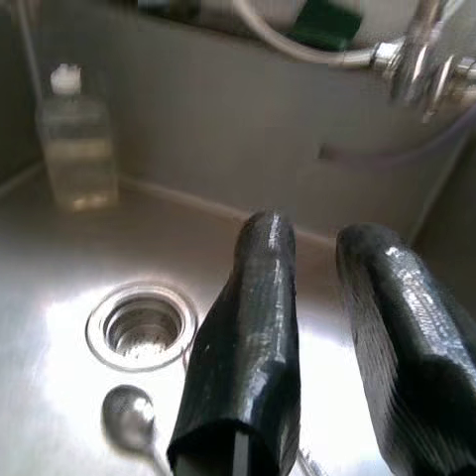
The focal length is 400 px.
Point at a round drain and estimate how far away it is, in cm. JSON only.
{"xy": [140, 325], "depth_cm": 41.4}
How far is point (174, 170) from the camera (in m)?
0.518
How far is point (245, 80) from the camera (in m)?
0.428
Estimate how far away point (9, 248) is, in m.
0.451
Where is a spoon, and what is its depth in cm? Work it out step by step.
Position in the image: (130, 413)
Endpoints: (106, 436), (155, 426)
Size in the image = √((155 − 106)² + (436 − 426)²) = 50 px
Physical size ≈ 3.9 cm
Depth = focal length × physical size ÷ size in the image = 400 × 3.9 ÷ 50 = 31.2 cm
